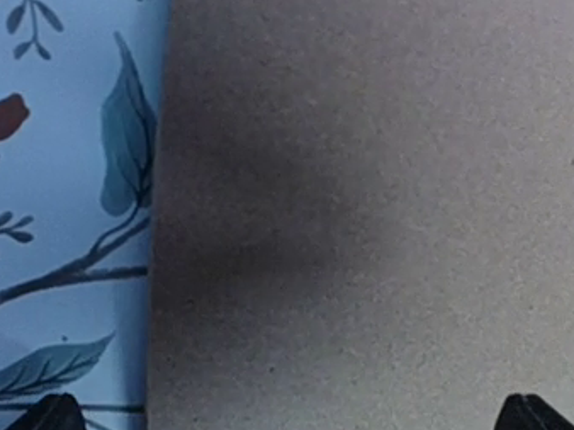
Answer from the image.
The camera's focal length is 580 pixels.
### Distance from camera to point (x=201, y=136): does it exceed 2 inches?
yep

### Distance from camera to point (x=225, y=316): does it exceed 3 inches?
yep

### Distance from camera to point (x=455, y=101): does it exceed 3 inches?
yep

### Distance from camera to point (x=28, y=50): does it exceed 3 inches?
yep

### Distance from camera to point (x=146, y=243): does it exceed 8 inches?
nope

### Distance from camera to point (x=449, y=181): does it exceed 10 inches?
nope

